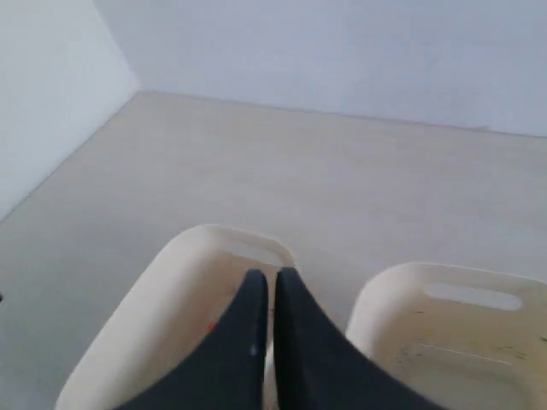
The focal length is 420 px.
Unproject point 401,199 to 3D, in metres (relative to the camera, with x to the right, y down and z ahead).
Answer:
(0.190, 0.016, 0.620)

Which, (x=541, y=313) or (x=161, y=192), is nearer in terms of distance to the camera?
(x=541, y=313)

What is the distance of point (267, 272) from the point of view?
50.3 centimetres

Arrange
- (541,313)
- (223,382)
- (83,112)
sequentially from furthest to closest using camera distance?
(83,112), (541,313), (223,382)

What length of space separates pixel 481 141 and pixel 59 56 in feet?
2.717

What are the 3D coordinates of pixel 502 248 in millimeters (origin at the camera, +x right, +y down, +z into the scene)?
(283, 74, 522)

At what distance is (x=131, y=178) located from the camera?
85.6 cm

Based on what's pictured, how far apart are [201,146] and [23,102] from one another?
36.4 centimetres

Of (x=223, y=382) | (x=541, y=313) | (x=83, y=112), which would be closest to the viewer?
(x=223, y=382)

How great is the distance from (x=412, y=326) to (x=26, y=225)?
2.480ft

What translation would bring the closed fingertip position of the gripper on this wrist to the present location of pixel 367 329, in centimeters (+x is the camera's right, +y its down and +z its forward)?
(9.4, 10.5, 29.3)

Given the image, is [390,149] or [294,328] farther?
[390,149]

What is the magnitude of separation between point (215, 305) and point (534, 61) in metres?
0.516

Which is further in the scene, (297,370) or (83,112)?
(83,112)

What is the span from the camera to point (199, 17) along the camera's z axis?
0.787 meters

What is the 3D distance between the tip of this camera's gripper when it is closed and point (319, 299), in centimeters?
44.1

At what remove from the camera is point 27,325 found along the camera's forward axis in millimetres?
662

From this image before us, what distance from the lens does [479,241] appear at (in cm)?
53.8

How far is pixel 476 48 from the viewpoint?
560mm

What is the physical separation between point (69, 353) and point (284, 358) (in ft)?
2.038

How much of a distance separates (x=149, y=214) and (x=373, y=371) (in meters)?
0.732

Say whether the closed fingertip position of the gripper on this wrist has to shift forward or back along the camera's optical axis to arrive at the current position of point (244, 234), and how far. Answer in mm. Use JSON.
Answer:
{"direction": "forward", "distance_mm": 357}

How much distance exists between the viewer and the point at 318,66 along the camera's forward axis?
72.1cm

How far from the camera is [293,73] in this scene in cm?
76.7

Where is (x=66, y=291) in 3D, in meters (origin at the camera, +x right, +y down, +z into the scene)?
(-0.333, 0.167, 0.688)

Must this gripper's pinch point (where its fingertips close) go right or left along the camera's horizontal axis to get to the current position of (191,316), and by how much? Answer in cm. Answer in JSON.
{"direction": "left", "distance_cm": 10.1}

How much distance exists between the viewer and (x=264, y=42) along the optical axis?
74.7 cm
